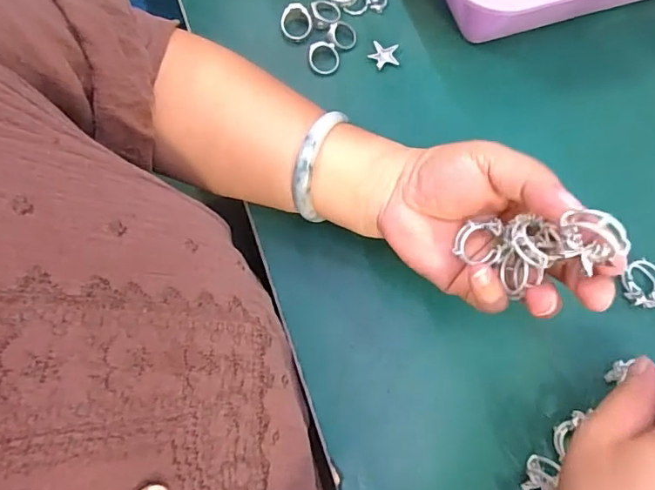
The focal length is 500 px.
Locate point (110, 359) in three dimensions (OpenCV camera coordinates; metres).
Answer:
(-0.074, 0.038, 0.184)

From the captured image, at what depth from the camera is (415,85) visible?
1.195 ft

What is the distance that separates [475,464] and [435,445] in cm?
2.5

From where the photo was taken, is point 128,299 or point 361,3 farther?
point 361,3

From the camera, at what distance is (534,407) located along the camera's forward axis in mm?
308

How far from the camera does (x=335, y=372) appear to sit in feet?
1.054

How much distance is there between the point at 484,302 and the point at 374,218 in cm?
7.4

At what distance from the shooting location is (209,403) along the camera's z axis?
208mm

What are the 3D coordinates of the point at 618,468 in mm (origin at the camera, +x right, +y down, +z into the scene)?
(114, 86, 196)

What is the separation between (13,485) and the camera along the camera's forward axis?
0.525 ft

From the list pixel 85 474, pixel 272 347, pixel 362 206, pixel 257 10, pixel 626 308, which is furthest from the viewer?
pixel 257 10

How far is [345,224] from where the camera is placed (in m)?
0.297

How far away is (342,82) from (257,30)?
0.077m

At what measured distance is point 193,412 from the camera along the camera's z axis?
0.202 metres

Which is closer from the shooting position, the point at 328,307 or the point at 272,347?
the point at 272,347

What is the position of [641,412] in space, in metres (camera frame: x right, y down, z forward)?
(0.136, 0.072, 0.214)

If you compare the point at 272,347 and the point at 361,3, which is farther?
the point at 361,3

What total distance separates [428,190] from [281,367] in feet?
0.377

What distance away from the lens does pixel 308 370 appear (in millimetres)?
322

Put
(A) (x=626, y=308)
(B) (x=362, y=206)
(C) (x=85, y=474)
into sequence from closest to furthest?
(C) (x=85, y=474)
(B) (x=362, y=206)
(A) (x=626, y=308)

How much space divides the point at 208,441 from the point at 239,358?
0.116 ft

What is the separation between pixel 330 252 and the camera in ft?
1.111

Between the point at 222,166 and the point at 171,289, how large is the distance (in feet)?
0.377
